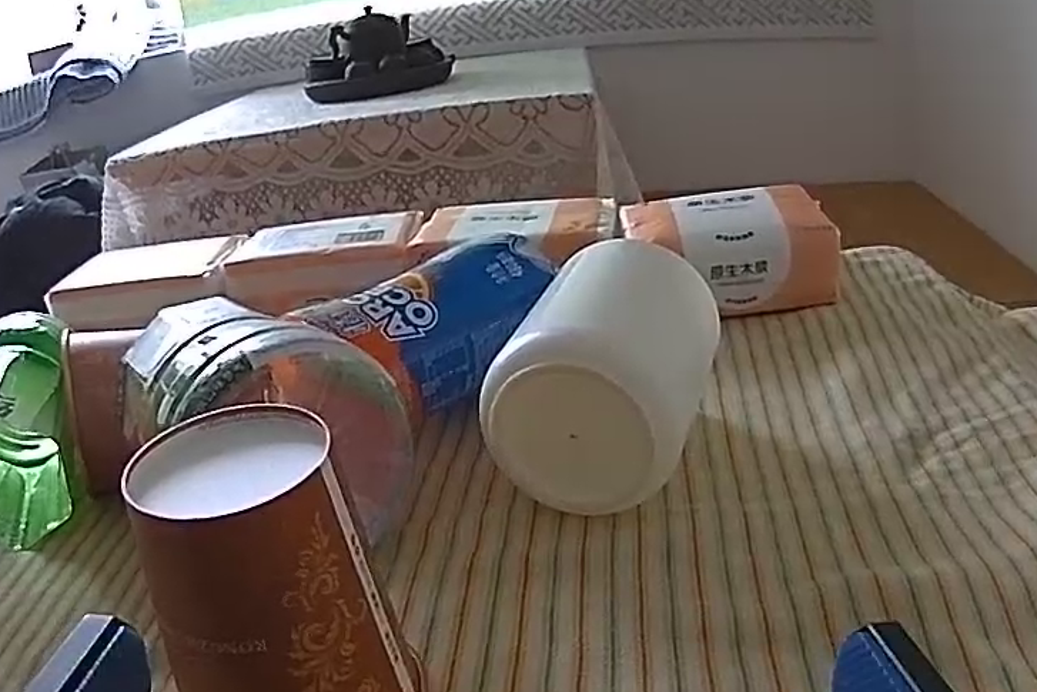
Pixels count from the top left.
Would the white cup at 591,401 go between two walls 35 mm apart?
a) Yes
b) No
b
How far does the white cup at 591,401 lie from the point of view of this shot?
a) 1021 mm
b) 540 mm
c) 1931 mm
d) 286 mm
d
